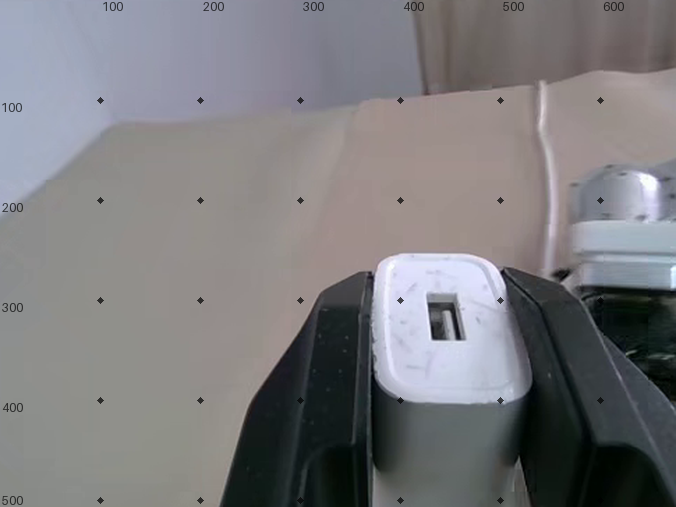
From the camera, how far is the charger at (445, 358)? 7.5 centimetres.
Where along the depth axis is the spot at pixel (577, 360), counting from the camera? 6.6 centimetres.
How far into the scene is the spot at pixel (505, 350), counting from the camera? 7.6 centimetres.
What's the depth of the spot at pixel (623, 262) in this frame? 21.5 centimetres.
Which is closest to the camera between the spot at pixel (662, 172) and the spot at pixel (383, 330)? The spot at pixel (383, 330).
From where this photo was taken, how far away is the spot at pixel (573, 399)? 6.1 centimetres.
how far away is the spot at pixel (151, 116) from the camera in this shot 90.2 centimetres.
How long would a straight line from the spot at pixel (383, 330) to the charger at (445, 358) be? 1.0 centimetres.
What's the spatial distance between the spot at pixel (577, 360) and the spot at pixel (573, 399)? 0.6 centimetres.
